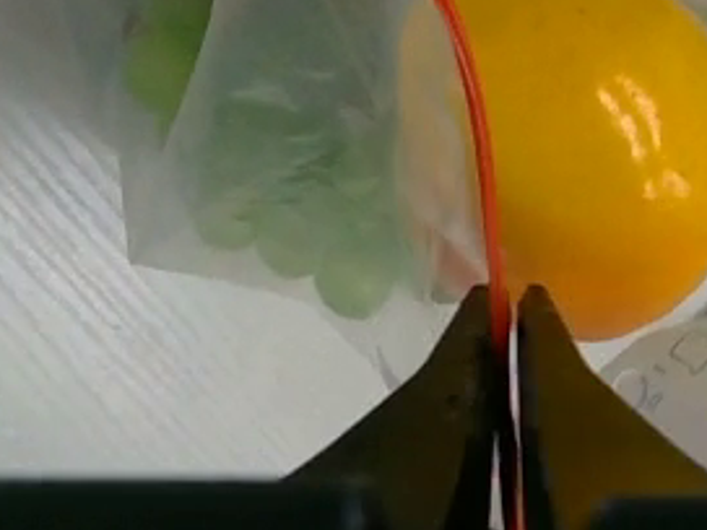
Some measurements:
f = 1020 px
Ranking pixel (609, 89) and pixel (274, 331) by distance from the camera, which comes out farther?
Answer:
pixel (274, 331)
Pixel (414, 403) is how far from the camera?
Answer:
4.0 inches
What's the camera's distance to pixel (554, 154)?
Answer:
5.9 inches
I need to know which is nearer the camera, pixel (178, 526) or pixel (66, 432).
Answer:
pixel (178, 526)
Give an estimate of the distance between pixel (66, 432) and pixel (554, 154).
Answer:
7.3 inches
I'd like to know the distance between pixel (609, 89) and pixel (274, 331).
Answer:
7.1 inches
Where along the depth axis is pixel (19, 370), counting from the camera?
Answer:
11.0 inches
distance from pixel (414, 403) to pixel (19, 370)?
Answer:
7.9 inches
